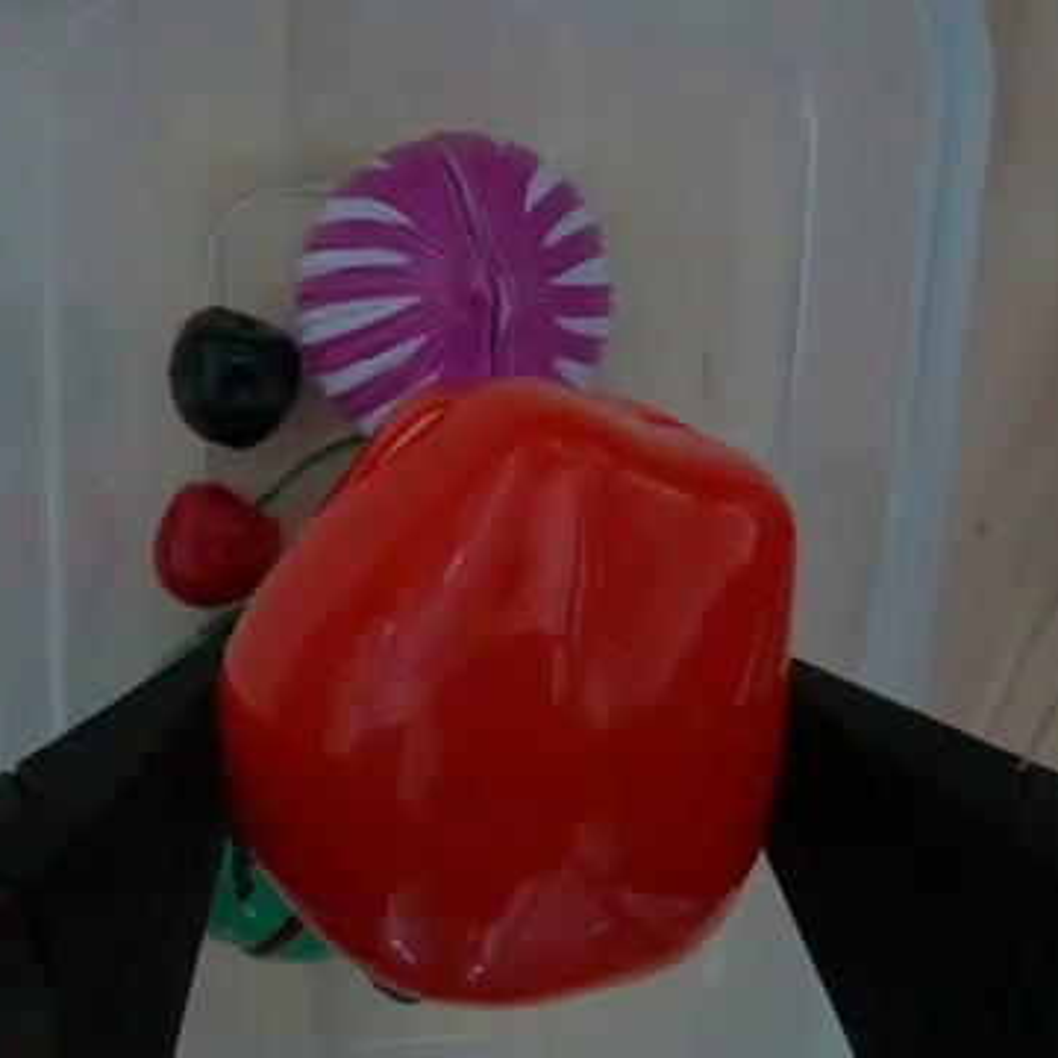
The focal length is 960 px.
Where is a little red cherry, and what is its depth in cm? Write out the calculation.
Pixel: (213, 542)
Endpoints: (174, 598), (246, 498)
Size in the image = sqrt((246 - 174)**2 + (598 - 498)**2) = 123 px
Physical size ~ 2.3 cm
Depth = focal length * physical size / size in the image = 960 * 2.3 / 123 = 18.0 cm
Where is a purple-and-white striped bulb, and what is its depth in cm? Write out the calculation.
Pixel: (456, 268)
Endpoints: (296, 304), (601, 240)
Size in the image = sqrt((601 - 296)**2 + (304 - 240)**2) = 312 px
Physical size ~ 5.0 cm
Depth = focal length * physical size / size in the image = 960 * 5.0 / 312 = 15.4 cm
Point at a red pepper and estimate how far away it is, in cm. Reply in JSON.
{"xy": [509, 692], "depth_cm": 7.6}
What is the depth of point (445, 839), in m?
0.078
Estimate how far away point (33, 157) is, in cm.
17.7
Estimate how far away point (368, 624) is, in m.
0.079
